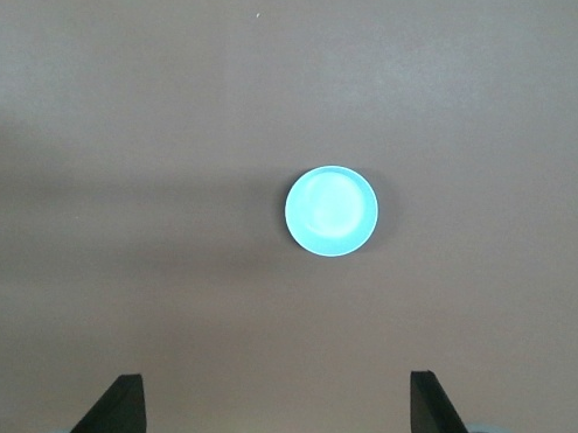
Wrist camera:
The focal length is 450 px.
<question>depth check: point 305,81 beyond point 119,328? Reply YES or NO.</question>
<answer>NO</answer>
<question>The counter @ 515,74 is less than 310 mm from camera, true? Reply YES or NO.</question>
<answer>NO</answer>
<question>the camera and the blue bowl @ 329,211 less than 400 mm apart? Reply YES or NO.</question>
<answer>NO</answer>
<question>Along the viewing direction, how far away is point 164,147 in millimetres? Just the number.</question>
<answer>628</answer>
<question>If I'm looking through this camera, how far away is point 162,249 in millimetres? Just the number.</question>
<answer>658</answer>
